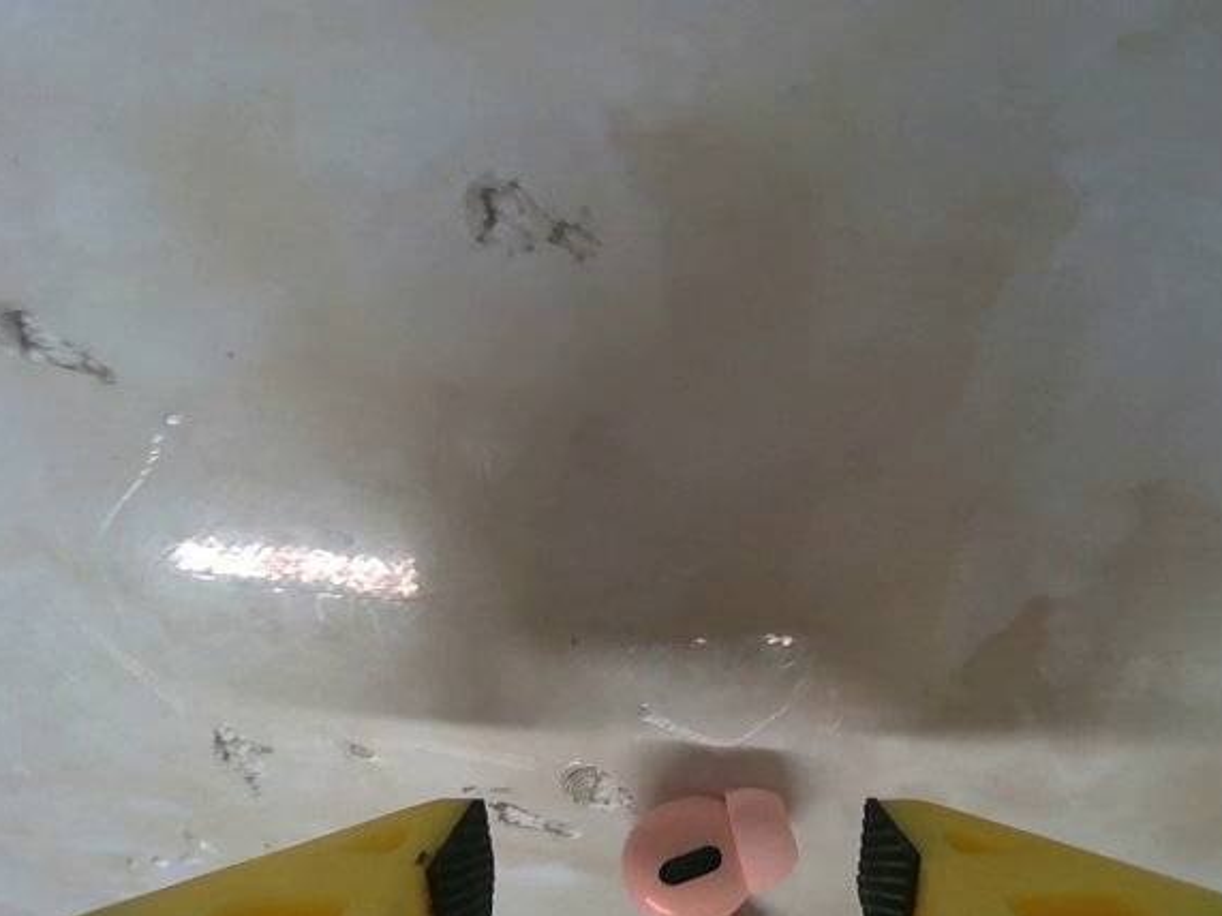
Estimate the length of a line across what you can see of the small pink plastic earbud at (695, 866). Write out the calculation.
Real size ~ 1.8 cm
Edges: (625, 845), (764, 888)
Size in the image = sqrt((764 - 625)**2 + (888 - 845)**2) = 145 px
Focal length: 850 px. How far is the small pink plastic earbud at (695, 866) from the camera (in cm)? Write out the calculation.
Distance = focal length * real size / size in the image = 850 * 1.8 / 145 = 10.6 cm
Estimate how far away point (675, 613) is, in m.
0.100
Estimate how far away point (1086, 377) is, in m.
0.088
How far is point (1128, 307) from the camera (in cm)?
8.5
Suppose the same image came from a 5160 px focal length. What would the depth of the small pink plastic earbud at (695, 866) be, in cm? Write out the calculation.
Distance = focal length * real size / size in the image = 5160 * 1.8 / 145 = 64.1 cm
